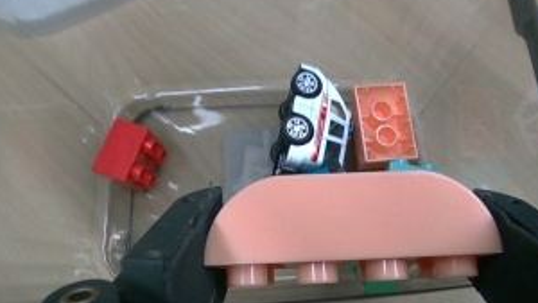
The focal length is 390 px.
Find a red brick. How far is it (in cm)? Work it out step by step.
Location: (130, 153)
Opposite edges: (120, 181), (144, 125)
Apparent size = √((144 − 120)² + (181 − 125)²) = 61 px
Real size ≈ 3.3 cm
Distance = focal length × real size / apparent size = 390 × 3.3 / 61 = 21.1 cm
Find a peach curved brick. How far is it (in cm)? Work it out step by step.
Location: (350, 214)
Opposite edges: (211, 233), (494, 221)
Apparent size = √((494 − 211)² + (233 − 221)²) = 283 px
Real size ≈ 5.5 cm
Distance = focal length × real size / apparent size = 390 × 5.5 / 283 = 7.6 cm
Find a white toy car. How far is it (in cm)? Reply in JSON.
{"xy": [314, 122], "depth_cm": 20.7}
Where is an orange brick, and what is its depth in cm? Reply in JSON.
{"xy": [386, 126], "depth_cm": 23.1}
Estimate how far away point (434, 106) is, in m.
0.265
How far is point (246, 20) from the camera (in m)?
0.274
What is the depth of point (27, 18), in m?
0.251
